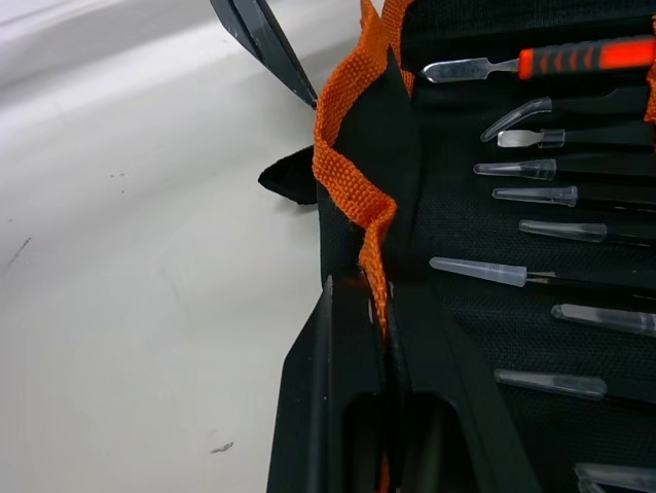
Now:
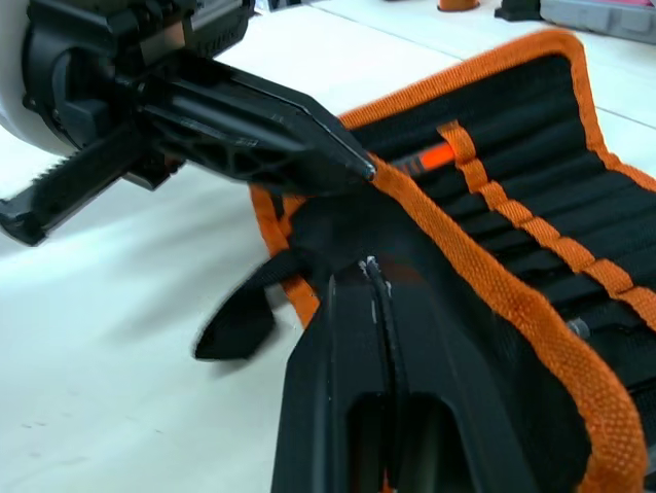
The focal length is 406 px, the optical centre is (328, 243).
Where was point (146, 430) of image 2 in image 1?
[199, 176]
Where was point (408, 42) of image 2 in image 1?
out of view
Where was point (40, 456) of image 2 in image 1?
[124, 194]
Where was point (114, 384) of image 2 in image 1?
[169, 151]
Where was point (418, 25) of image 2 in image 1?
out of view
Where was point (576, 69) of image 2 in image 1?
out of view
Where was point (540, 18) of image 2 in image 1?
out of view
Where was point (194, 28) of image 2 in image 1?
out of view
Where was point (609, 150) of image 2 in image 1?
out of view
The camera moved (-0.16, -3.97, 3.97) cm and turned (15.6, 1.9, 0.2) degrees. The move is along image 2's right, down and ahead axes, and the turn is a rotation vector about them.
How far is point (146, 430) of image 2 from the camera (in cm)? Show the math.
Same point in image 1: (199, 176)
Lens distortion: small
Corrected for the turn = (199, 176) rotated by (-15.6, -1.9, -0.2) degrees = (185, 288)
Shift in y = 288 − 430 = -142 px
Pixels from centre = 288 − 243 = 45 px
Depth = (focal length × move down − pixels from centre × move ahead) / shift = (406 × (-3.97) − 45 × 3.97) / (-142) = (-1611.82 − 178.65) / (-142) = -1790.47 / (-142) = 12.6 cm
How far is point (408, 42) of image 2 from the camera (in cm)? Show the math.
Same point in image 1: out of view, so can't triangulate
Depth ≈ 38.6 cm
